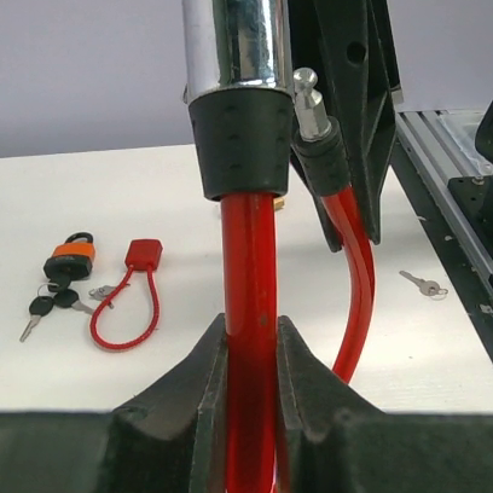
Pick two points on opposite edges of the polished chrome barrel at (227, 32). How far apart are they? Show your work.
Real size: about 2.2 cm
Edges: (185, 35), (287, 30)
Apparent size = sqrt((287 - 185)^2 + (35 - 30)^2) = 102 px
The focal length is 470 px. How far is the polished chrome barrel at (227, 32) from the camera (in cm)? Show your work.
Distance = focal length * real size / apparent size = 470 * 2.2 / 102 = 10.1 cm
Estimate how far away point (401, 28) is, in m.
0.678
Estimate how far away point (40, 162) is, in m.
0.688
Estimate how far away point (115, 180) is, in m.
0.640
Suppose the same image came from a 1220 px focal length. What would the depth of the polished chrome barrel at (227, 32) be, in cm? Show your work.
Distance = focal length * real size / apparent size = 1220 * 2.2 / 102 = 26.3 cm
